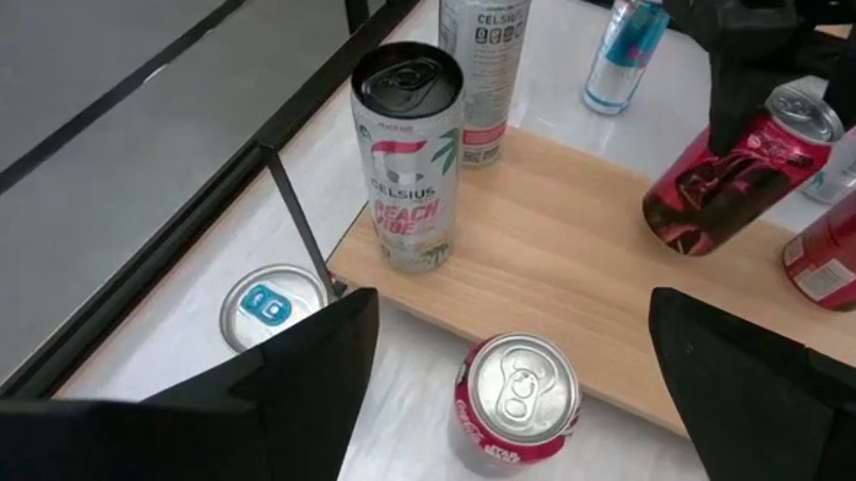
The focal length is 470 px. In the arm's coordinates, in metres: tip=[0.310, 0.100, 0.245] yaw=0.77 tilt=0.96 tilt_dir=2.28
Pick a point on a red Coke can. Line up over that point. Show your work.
Red Coke can: pixel (516, 403)
Where the gripper would land: (465, 433)
Gap right in the image ≈ 0.024 m
Gap up in the image ≈ 0.012 m
Image right, in the arm's axes = (cos(yaw), sin(yaw)) = (cos(0.77), sin(0.77)) = (0.718, 0.696)
Image up, in the arm's axes = (-sin(yaw), cos(yaw)) = (-0.696, 0.718)
Move = gap right * image right + gap up * image up = 0.024 * (0.718, 0.696) + 0.012 * (-0.696, 0.718) = (0.009, 0.025) m
Target = tip + move = (0.310, 0.100) + (0.009, 0.025) = (0.319, 0.125) m
Length of the move = sqrt(0.009^2 + 0.025^2) = 0.027 m
Already lined up (within 0.02 m)? 0.027 >= 0.02, so no
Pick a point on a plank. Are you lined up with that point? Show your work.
Plank: pixel (616, 249)
Where the gripper would land: (465, 433)
Gap right in the image ≈ 0.121 m
Gap up in the image ≈ 0.147 m
Image right, in the arm's axes = (cos(yaw), sin(yaw)) = (cos(0.77), sin(0.77)) = (0.718, 0.696)
Image up, in the arm's axes = (-sin(yaw), cos(yaw)) = (-0.696, 0.718)
Move = gap right * image right + gap up * image up = 0.121 * (0.718, 0.696) + 0.147 * (-0.696, 0.718) = (-0.015, 0.190) m
Target = tip + move = (0.310, 0.100) + (-0.015, 0.190) = (0.295, 0.290) m
Length of the move = sqrt((-0.015)^2 + 0.190^2) = 0.191 m
Lined up (within 0.02 m)? 0.191 >= 0.02, so no
